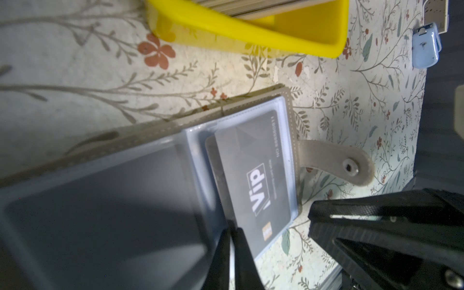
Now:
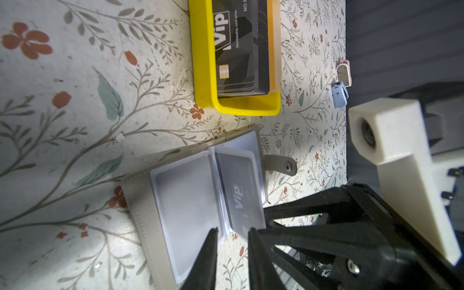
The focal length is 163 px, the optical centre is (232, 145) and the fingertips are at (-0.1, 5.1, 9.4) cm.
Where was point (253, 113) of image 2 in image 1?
[286, 46]
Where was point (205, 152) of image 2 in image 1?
[171, 139]
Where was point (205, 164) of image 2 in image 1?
[171, 165]
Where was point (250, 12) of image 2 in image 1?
out of view
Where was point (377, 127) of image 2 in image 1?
out of view
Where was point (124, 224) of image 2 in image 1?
out of view
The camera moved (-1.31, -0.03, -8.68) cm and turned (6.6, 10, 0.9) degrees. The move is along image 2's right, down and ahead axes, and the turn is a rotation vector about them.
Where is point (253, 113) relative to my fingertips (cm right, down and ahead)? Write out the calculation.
Same point in image 1: (286, 46)
Lens distortion: small
Corrected for the turn = (286, 46) rotated by (-6.6, -10, -0.9) degrees = (252, 73)
Shift in y = 73 − 113 = -40 px
Pixels from centre = 73 − 145 = -72 px
Depth = (focal length × move down − pixels from centre × move ahead) ÷ shift = (163 × (-0.03) − (-72) × (-8.68)) ÷ (-40) = (-4.89 − 624.96) ÷ (-40) = -629.85 ÷ (-40) = 15.7 cm
Right of the camera ≈ 2.0 cm
Down from the camera ≈ -2.8 cm
From the fingertips = (right, down, depth) − fingertips = (2.0, -2.8, 15.7) − (-0.1, 5.1, 9.4) = (2.1, -7.9, 6.3) cm
Would closing now pinch that exact spot? no
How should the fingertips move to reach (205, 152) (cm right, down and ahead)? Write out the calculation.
Same point in image 1: (171, 139)
Lens distortion: small
Corrected for the turn = (171, 139) rotated by (-6.6, -10, -0.9) degrees = (136, 159)
Shift in x = 136 − 205 = -69 px
Pixels from centre = 136 − 232 = -96 px
Depth = (focal length × move right − pixels from centre × move ahead) ÷ shift = (163 × (-1.31) − (-96) × (-8.68)) ÷ (-69) = (-213.53 − 833.28) ÷ (-69) = -1046.81 ÷ (-69) = 15.2 cm
Right of the camera = (x − centre x) × depth ÷ focal length = (205 − 232) × 15.2 ÷ 163 = -2.5 cm
Down from the camera = (y − centre y) × depth ÷ focal length = (152 − 145) × 15.2 ÷ 163 = 0.7 cm
From the fingertips = (right, down, depth) − fingertips = (-2.5, 0.7, 15.2) − (-0.1, 5.1, 9.4) = (-2.4, -4.4, 5.8) cm
Would closing now pinch that exact spot? no
